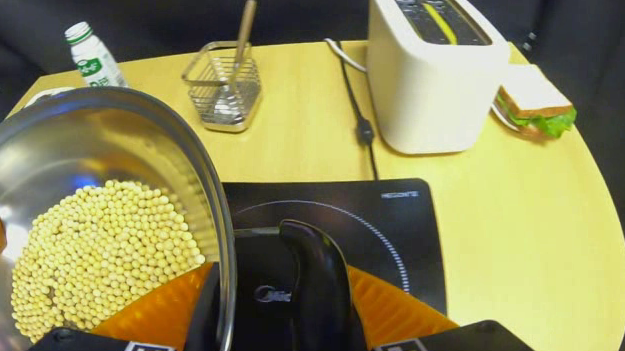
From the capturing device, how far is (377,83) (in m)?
0.42

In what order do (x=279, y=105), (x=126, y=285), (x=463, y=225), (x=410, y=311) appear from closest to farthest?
1. (x=410, y=311)
2. (x=126, y=285)
3. (x=463, y=225)
4. (x=279, y=105)

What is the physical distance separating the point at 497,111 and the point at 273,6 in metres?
0.53

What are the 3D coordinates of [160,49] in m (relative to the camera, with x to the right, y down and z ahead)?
(-0.376, -0.350, 0.682)

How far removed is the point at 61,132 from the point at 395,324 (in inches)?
10.56

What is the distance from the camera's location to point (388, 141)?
0.41 meters

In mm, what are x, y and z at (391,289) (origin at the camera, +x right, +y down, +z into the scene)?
(33, 53, 121)

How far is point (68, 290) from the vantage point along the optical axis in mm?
169

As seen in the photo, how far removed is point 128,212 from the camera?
208 mm

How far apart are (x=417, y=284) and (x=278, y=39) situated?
67.7cm

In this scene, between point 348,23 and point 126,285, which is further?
point 348,23

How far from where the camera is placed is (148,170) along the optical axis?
21.3 centimetres

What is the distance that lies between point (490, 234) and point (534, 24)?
0.83 meters

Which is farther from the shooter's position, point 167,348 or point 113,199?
point 113,199

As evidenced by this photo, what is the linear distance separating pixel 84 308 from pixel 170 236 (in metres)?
0.09

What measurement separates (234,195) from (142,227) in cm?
12.4

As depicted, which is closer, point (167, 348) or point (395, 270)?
point (167, 348)

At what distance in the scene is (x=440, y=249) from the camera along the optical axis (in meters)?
0.27

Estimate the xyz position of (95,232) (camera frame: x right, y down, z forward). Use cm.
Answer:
(-15.7, 5.5, 19.8)

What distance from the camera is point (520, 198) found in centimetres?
34.8

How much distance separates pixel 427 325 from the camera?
9.2 cm

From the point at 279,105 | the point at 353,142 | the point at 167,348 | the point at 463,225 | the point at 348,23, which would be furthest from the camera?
the point at 348,23

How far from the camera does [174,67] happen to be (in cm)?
57.2
